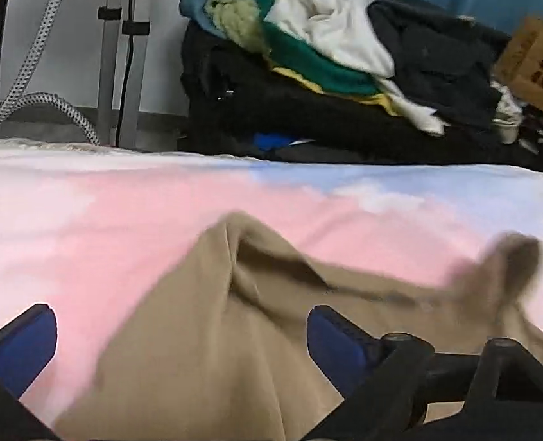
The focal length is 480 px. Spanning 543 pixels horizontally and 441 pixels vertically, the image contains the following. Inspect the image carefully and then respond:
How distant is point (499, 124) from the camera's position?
1174mm

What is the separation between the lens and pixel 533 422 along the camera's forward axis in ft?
0.218

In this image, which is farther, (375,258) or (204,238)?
(375,258)

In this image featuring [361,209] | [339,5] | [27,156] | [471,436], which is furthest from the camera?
[339,5]

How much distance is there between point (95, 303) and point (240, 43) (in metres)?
0.970

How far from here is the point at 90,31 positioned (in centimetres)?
121.1

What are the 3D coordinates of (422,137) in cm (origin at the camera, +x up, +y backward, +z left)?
(18.2, -104.3, -34.7)

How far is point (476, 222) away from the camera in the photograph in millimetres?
393

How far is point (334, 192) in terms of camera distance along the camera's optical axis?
0.365 m

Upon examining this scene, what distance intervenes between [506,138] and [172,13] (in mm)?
1025

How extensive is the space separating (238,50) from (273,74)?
0.130 meters

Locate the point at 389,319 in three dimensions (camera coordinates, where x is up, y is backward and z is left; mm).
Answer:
(-57, -268, -69)

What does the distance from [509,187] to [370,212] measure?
20.2cm

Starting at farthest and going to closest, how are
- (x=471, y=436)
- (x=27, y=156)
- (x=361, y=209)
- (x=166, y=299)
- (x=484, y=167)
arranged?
(x=484, y=167), (x=361, y=209), (x=27, y=156), (x=166, y=299), (x=471, y=436)

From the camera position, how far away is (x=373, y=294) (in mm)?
282

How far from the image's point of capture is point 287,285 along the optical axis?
0.825 feet

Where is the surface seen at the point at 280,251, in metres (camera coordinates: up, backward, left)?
(-0.016, -0.251, -0.005)

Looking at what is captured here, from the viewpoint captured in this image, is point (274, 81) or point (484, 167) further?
point (274, 81)

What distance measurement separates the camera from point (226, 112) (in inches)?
38.20

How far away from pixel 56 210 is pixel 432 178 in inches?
12.42

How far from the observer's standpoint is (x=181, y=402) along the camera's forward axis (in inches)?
7.09

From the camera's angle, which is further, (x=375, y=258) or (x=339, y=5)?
(x=339, y=5)

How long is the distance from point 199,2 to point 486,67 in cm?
77.3
